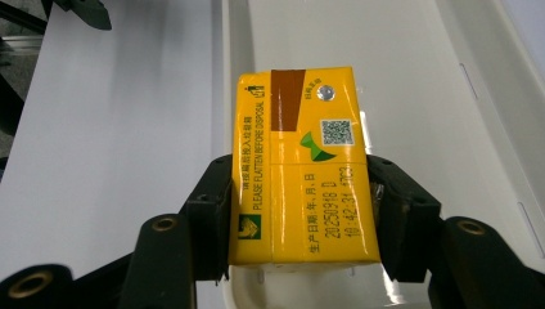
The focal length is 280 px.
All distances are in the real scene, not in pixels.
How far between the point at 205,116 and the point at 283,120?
147 millimetres

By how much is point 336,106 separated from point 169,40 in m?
0.217

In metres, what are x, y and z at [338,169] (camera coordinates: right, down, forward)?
(0.018, 0.004, 0.077)

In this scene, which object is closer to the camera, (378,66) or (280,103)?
(280,103)

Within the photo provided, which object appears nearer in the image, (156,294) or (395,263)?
(156,294)

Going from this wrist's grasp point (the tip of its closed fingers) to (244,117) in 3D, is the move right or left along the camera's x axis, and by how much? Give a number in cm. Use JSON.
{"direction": "left", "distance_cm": 1.7}

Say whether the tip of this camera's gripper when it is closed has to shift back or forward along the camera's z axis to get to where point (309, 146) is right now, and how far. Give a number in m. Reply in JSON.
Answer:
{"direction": "back", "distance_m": 0.033}

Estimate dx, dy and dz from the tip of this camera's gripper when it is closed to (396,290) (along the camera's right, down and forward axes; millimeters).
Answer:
(64, 73, 51)

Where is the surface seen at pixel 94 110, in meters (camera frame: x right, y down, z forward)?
(-0.142, -0.035, 0.221)

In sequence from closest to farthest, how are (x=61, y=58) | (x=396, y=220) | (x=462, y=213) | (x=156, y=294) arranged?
(x=156, y=294), (x=396, y=220), (x=462, y=213), (x=61, y=58)

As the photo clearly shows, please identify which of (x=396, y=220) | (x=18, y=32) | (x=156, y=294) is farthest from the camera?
(x=18, y=32)

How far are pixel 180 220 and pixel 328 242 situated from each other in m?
0.037

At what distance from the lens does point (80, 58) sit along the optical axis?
0.792 feet

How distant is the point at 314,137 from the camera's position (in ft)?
0.265

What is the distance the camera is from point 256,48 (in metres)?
0.239

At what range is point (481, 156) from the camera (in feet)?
0.647

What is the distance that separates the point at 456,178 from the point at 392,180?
0.488 feet

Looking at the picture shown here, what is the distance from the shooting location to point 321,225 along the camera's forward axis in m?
0.072

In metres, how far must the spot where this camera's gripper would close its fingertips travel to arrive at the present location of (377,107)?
0.133

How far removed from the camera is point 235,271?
0.142 m

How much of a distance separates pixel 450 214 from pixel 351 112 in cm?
14.4

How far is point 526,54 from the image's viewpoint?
186 mm

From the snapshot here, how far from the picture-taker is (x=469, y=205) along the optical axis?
0.602 feet

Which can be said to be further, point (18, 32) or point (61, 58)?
point (18, 32)

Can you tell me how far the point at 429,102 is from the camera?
216mm

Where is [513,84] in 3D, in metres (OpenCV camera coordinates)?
(0.168, -0.049, 0.193)
